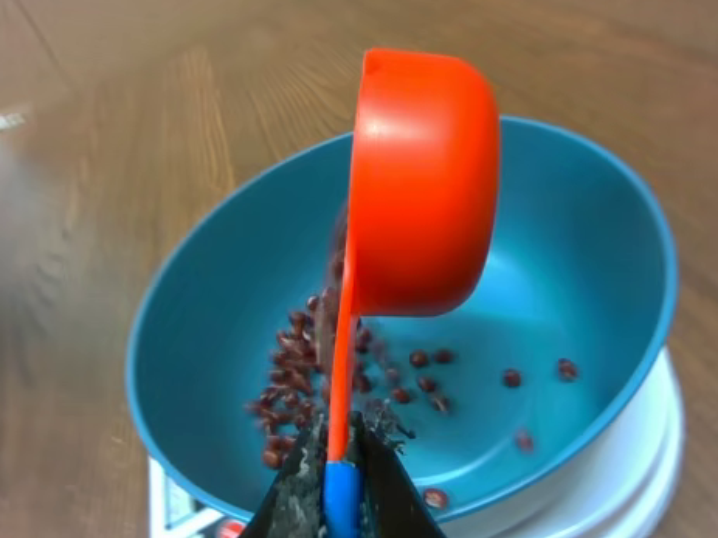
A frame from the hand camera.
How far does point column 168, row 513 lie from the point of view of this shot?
213mm
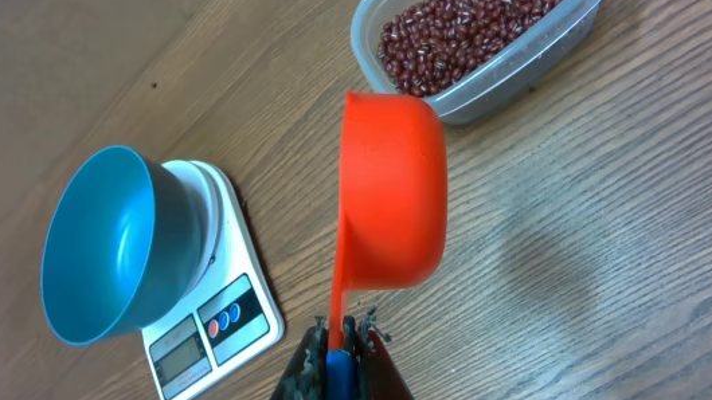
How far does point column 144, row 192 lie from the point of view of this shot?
427mm
